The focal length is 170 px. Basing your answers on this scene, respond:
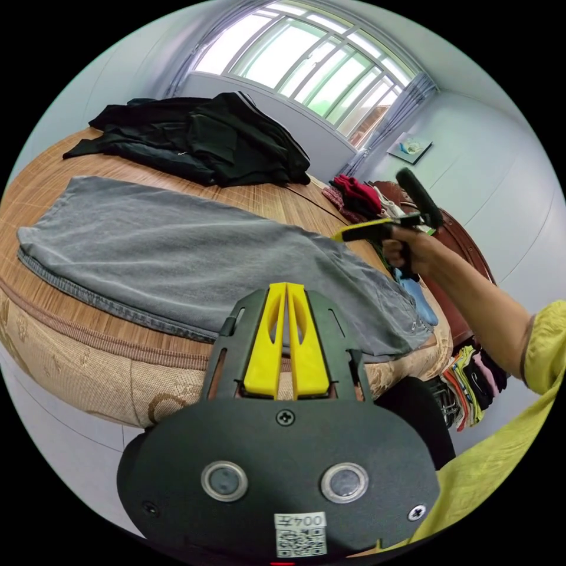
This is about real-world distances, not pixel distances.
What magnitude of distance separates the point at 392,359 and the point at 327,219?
874mm

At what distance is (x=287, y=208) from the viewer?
75.0 cm

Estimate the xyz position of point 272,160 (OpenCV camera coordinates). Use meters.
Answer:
(-0.070, -0.720, 0.779)

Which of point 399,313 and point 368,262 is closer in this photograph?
point 399,313

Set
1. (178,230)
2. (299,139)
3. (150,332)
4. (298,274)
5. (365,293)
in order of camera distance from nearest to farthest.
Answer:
(150,332), (178,230), (298,274), (365,293), (299,139)

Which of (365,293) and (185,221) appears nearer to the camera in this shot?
(185,221)

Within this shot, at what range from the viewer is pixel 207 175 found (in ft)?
1.527

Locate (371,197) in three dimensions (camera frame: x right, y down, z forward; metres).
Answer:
(0.748, -0.779, 1.201)

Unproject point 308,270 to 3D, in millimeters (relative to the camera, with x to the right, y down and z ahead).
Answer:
(67, -51, 467)

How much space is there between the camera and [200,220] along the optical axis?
1.154ft

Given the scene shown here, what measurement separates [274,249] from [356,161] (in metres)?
3.428

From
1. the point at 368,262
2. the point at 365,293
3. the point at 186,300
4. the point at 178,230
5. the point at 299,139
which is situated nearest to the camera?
the point at 186,300

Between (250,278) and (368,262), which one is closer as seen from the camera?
(250,278)

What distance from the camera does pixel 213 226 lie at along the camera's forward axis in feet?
1.199

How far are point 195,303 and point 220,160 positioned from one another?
63.0 cm

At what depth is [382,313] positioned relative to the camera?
0.555 metres

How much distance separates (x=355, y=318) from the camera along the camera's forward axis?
45.7cm

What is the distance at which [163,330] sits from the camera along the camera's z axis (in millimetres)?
192

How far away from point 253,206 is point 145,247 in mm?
443

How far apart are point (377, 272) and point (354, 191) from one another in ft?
2.884

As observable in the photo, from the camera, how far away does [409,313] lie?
2.292 ft

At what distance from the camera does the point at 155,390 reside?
15.3cm

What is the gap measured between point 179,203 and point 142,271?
9.01 inches
